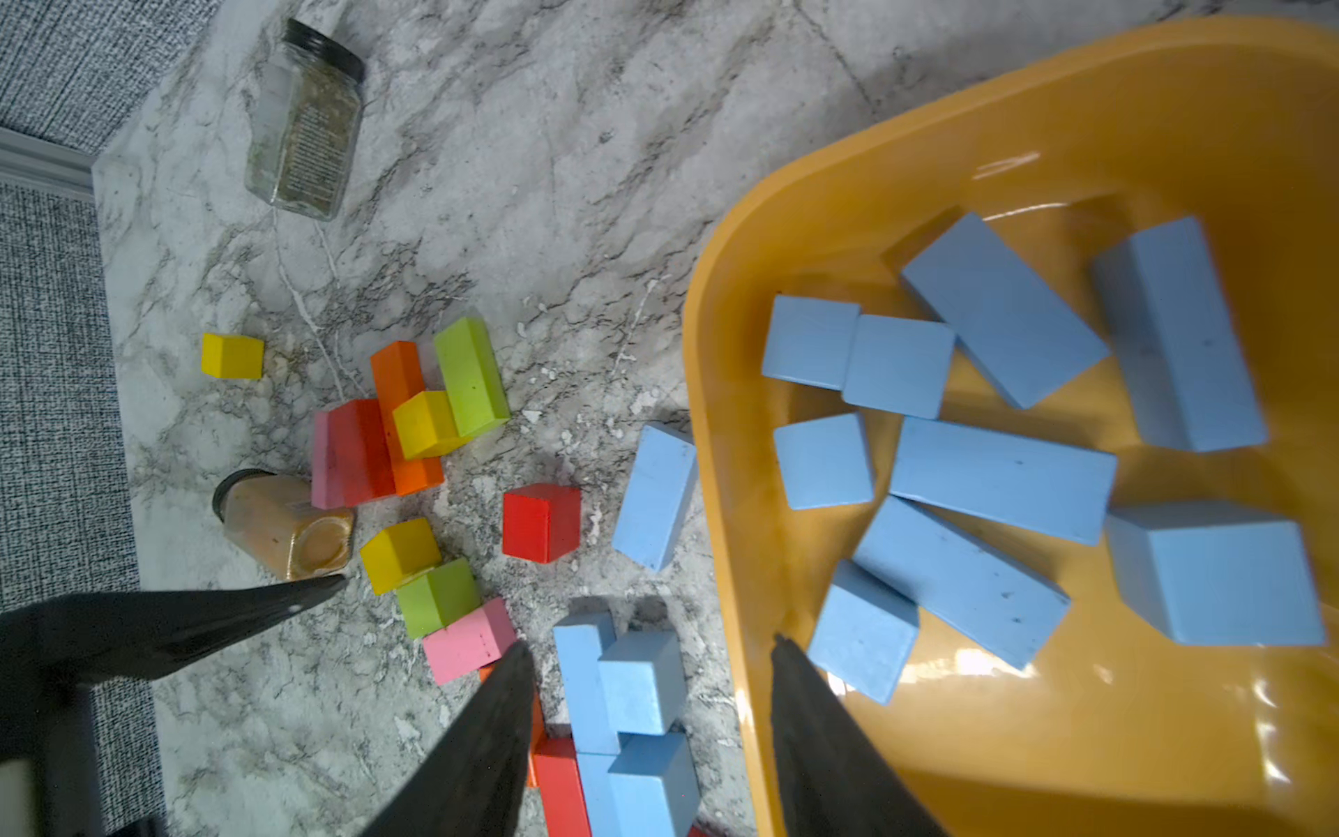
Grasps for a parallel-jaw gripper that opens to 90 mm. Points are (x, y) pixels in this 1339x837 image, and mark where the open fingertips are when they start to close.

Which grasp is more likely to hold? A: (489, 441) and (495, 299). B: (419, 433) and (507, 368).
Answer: B

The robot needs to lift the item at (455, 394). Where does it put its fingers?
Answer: [[455, 468], [457, 310]]

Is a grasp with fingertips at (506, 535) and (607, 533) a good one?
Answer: Yes

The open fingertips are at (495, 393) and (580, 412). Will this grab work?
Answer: No

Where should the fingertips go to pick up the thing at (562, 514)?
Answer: [[538, 569], [547, 455]]

